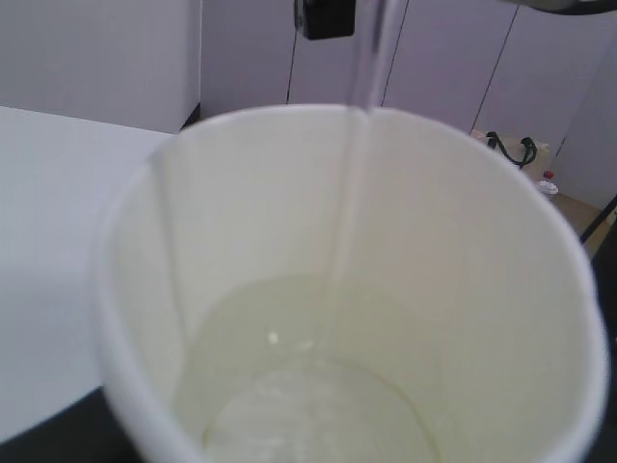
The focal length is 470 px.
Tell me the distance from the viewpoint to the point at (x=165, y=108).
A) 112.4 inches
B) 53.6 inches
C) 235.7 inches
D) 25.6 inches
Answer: B
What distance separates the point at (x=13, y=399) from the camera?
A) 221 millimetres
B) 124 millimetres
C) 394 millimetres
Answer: A
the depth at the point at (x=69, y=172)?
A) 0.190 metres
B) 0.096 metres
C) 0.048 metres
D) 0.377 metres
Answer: D
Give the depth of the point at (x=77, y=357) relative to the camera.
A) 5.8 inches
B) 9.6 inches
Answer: B
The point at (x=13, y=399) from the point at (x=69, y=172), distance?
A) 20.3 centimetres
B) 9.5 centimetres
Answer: A
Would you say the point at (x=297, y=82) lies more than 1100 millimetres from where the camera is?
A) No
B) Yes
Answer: B
